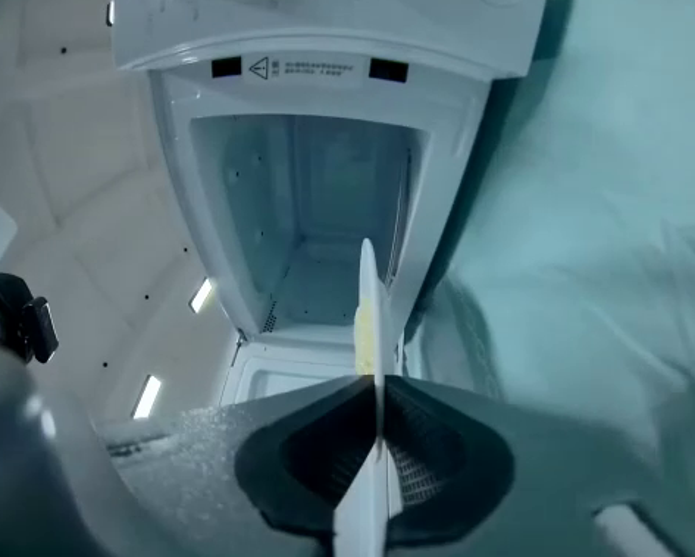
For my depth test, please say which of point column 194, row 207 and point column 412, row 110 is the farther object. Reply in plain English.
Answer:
Point column 194, row 207 is more distant.
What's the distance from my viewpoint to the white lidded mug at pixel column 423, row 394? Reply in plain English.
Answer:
I can't spot any white lidded mug.
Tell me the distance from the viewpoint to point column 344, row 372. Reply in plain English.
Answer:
About 11.5 in from the camera.
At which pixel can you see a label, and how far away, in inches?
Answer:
column 296, row 68, 3.7 in
